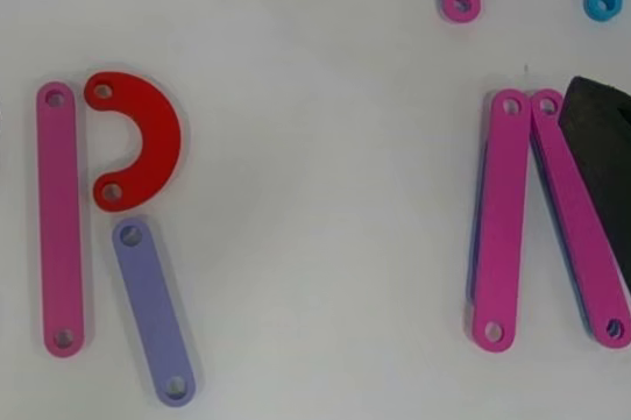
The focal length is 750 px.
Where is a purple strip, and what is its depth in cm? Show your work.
Position in the image: (151, 307)
Edge pixels: (128, 218), (181, 406)
Span in the image = sqrt((181 - 128)**2 + (406 - 218)**2) = 195 px
Physical span ~ 8.9 cm
Distance from the camera = focal length * physical span / span in the image = 750 * 8.9 / 195 = 34.2 cm
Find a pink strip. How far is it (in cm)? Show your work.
Position in the image: (59, 220)
Edge pixels: (56, 83), (64, 356)
Span in the image = sqrt((64 - 56)**2 + (356 - 83)**2) = 273 px
Physical span ~ 12.9 cm
Distance from the camera = focal length * physical span / span in the image = 750 * 12.9 / 273 = 35.4 cm
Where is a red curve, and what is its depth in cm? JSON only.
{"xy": [160, 137], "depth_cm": 36.7}
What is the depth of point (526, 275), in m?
0.367
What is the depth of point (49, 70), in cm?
37.6
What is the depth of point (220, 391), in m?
0.340
